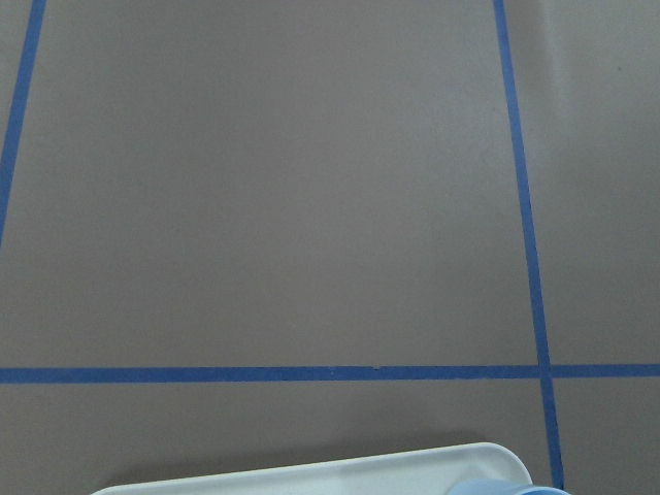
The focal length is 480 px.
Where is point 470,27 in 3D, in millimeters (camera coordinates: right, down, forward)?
(120, -191, 410)

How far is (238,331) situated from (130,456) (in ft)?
0.328

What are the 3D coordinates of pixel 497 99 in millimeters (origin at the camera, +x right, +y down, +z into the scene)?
(139, -125, 398)

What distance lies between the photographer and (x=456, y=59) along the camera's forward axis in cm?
40.1

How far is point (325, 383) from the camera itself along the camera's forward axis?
0.326m

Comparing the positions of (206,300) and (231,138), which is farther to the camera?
(231,138)

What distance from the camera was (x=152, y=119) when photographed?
1.147 feet

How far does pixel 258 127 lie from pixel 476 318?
0.216m

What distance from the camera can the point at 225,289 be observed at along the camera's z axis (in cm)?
33.1

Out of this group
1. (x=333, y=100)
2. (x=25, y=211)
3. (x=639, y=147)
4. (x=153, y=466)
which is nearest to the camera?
(x=153, y=466)

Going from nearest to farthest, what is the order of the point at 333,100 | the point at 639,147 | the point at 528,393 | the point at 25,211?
1. the point at 25,211
2. the point at 528,393
3. the point at 333,100
4. the point at 639,147

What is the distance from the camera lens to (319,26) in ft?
1.274

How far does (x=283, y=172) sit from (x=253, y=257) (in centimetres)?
6.8

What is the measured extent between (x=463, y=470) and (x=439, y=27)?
13.68 inches

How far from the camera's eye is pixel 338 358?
0.331 metres

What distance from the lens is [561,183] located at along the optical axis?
1.275 ft

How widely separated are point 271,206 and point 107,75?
155 millimetres

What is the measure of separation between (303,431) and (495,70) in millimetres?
325

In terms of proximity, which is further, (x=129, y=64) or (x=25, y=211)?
(x=129, y=64)

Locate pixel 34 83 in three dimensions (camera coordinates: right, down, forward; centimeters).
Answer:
(-21.2, -12.0, 34.2)

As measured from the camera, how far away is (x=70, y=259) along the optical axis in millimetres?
320

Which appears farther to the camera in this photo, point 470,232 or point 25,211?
point 470,232

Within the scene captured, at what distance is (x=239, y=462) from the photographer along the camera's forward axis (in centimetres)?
30.6
